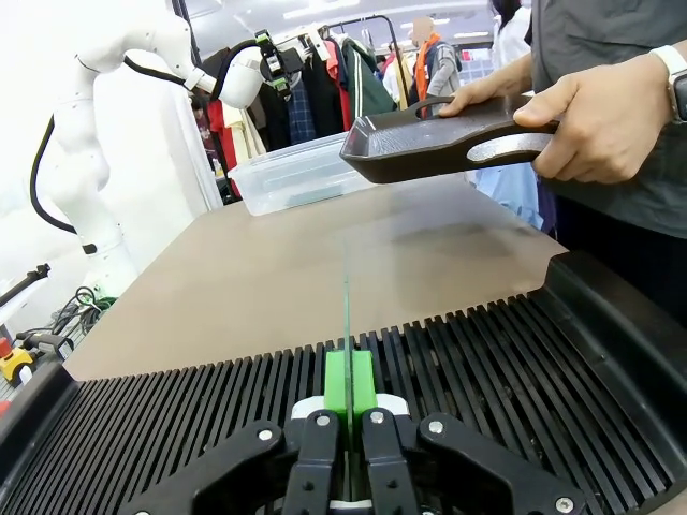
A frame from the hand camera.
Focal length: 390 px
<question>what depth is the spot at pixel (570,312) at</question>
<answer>0.226 m.</answer>
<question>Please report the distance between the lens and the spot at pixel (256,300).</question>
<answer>0.409 m.</answer>
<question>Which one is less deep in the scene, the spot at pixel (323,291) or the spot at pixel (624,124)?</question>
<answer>The spot at pixel (624,124).</answer>
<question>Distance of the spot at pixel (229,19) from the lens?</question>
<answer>3.977 m.</answer>
